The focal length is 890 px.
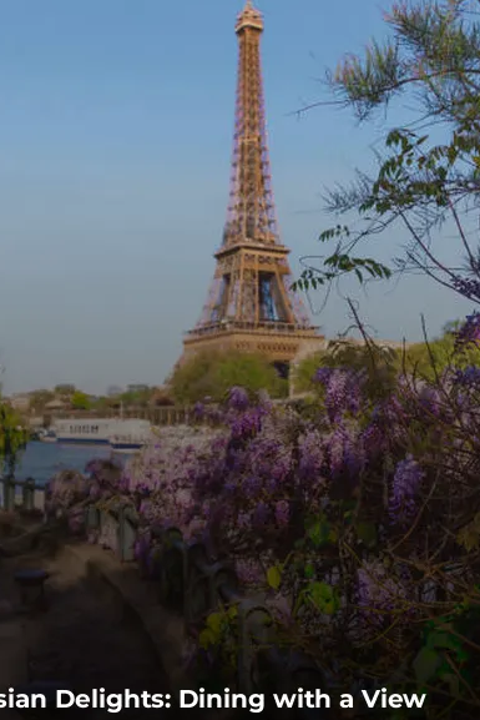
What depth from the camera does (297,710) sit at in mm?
3498

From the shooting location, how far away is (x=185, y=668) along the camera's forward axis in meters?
5.44

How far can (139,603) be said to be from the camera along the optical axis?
7466 mm

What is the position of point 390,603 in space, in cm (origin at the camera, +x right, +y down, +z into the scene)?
(69, 112, 413)

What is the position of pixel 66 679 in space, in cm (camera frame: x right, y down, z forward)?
(-118, 218, 609)

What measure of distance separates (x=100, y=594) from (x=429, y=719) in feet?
20.0

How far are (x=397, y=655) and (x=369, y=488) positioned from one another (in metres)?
1.28

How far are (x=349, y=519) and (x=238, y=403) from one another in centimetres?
210

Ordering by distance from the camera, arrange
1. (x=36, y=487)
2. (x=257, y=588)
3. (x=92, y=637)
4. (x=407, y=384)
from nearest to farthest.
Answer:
1. (x=407, y=384)
2. (x=257, y=588)
3. (x=92, y=637)
4. (x=36, y=487)

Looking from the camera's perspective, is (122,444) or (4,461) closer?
(4,461)

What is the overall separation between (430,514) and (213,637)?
1.26m

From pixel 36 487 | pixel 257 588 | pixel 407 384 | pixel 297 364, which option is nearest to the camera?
pixel 407 384

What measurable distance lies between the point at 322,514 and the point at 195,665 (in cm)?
116

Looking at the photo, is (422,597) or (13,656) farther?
(13,656)

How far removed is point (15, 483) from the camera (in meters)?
14.7

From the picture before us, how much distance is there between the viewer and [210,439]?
8.63m

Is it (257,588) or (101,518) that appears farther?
(101,518)

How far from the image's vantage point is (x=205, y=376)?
7805 centimetres

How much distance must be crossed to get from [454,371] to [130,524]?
5262 mm

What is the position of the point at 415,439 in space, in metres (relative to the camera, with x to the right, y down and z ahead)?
(0.92, 0.42, 4.70)

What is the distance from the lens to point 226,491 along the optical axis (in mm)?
6609

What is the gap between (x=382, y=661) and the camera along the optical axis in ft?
12.5

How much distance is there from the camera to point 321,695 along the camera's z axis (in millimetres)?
3423
